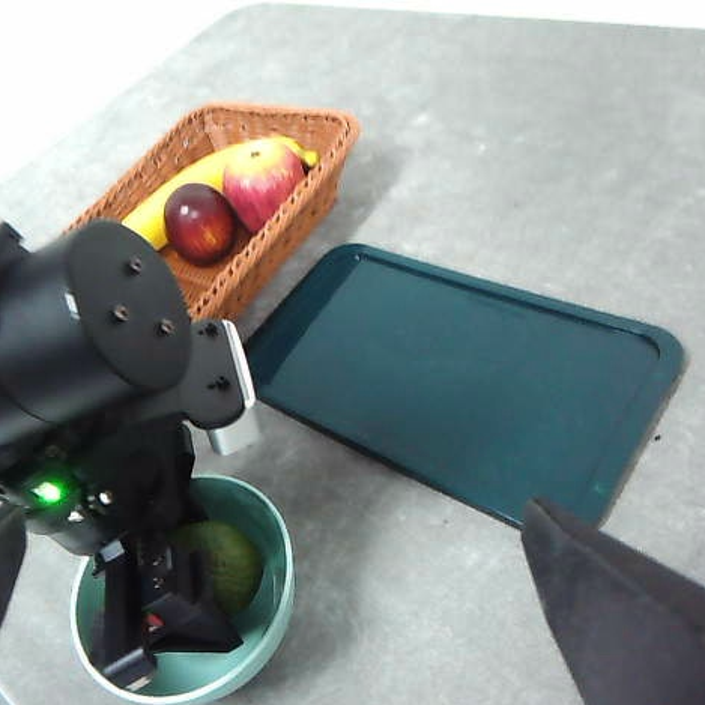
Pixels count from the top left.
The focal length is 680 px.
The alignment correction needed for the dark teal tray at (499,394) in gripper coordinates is 143 mm to the right and 104 mm down.
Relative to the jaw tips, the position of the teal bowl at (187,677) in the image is lower.
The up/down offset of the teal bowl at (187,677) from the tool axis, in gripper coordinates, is 205 mm down.
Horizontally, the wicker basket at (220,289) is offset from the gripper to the left.
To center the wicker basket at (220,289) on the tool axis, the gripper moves 38 mm to the left and 55 mm down.
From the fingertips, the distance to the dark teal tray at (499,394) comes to 337 mm.
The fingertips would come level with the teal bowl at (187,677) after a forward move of 161 mm.
